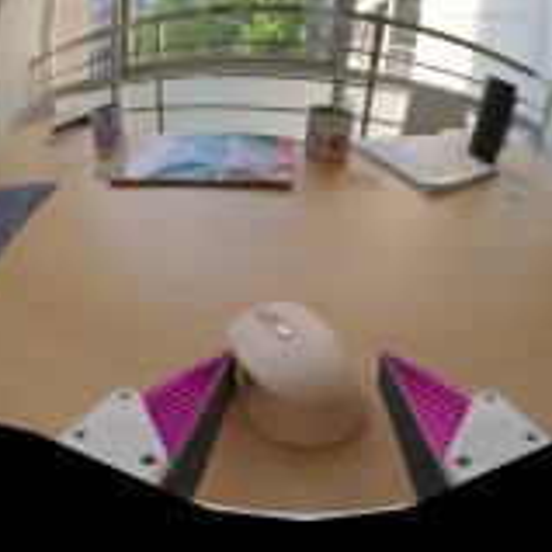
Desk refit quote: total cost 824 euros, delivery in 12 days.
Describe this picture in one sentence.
A gripper with magenta ribbed fingers reaches around a pale computer mouse on a wooden table, with magazines, printed cups and a dark cylinder further back near a metal railing.
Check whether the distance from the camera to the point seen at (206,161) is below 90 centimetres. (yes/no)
yes
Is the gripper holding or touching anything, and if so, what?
The pale computer mouse is between its open fingers, but it doesn't look firmly gripped.
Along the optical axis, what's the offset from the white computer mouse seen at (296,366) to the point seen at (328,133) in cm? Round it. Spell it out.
twenty-three centimetres
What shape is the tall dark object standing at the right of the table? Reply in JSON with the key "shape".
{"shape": "cylinder"}
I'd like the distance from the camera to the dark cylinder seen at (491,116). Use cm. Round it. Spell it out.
forty-eight centimetres
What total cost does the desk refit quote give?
824 euros
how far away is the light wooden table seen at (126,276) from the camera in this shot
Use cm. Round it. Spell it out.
twenty-seven centimetres
